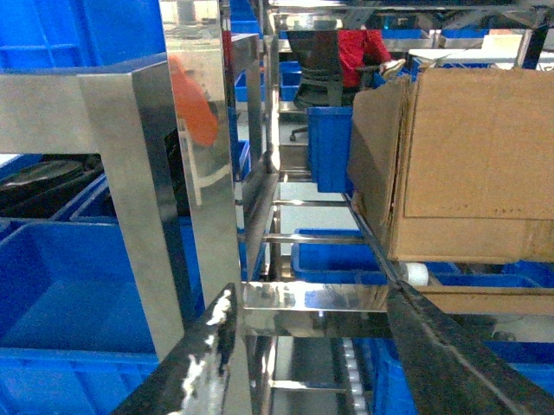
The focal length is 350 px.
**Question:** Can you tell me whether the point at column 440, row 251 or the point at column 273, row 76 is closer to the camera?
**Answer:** The point at column 440, row 251.

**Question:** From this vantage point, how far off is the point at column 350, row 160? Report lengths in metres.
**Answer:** ~0.665 metres.

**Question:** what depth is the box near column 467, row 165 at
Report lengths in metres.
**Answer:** ~0.344 metres.

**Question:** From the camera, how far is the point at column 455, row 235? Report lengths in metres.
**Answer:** ~0.371 metres.

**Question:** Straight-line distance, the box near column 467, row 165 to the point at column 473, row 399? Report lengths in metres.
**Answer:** ~0.324 metres.

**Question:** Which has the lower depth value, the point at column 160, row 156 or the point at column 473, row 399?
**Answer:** The point at column 473, row 399.

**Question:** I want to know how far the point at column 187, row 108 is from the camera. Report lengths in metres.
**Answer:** ~0.244 metres.

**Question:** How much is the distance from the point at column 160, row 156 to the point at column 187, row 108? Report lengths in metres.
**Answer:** ~0.050 metres.

